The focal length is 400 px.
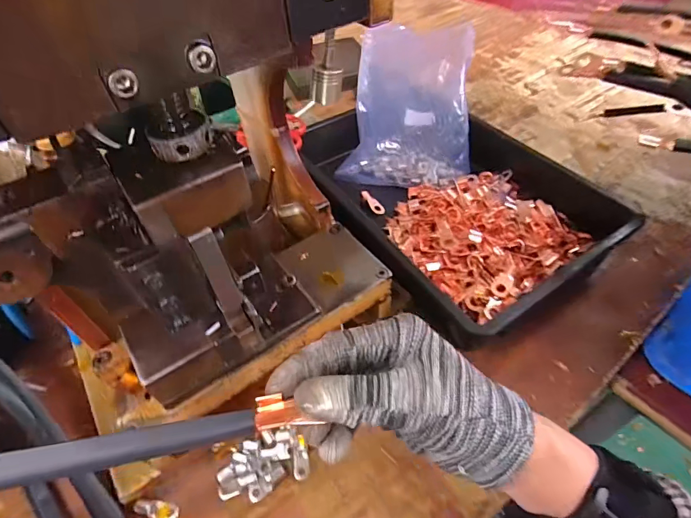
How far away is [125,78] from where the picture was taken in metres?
0.153

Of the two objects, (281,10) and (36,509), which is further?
(36,509)

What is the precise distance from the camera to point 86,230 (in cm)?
20.4

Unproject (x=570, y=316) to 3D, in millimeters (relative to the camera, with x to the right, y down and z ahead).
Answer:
(227, 58, 406)

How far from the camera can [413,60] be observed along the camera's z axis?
52.8 cm

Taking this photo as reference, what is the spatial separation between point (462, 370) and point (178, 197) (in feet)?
0.542

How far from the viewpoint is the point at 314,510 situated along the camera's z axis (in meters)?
0.312

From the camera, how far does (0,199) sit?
0.187 metres

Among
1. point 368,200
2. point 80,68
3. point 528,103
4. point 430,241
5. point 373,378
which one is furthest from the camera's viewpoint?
point 528,103

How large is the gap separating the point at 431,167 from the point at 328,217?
0.207 metres

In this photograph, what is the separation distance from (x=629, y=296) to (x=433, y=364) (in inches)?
13.02

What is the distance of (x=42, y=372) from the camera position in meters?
0.401

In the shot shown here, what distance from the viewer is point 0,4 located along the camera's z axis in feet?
0.397

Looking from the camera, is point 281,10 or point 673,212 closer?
point 281,10

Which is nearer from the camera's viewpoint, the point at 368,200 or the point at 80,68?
the point at 80,68

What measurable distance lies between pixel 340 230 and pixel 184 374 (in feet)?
0.621

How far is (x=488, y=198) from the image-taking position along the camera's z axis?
0.481m

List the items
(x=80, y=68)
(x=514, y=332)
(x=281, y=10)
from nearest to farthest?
1. (x=80, y=68)
2. (x=281, y=10)
3. (x=514, y=332)

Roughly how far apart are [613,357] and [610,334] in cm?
2.7

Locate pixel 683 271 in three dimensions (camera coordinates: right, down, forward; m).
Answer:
(0.361, 0.013, 0.429)

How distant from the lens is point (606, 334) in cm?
39.5

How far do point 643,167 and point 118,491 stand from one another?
0.699 metres

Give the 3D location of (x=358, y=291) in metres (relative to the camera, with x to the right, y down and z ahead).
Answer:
(0.011, 0.028, 0.344)
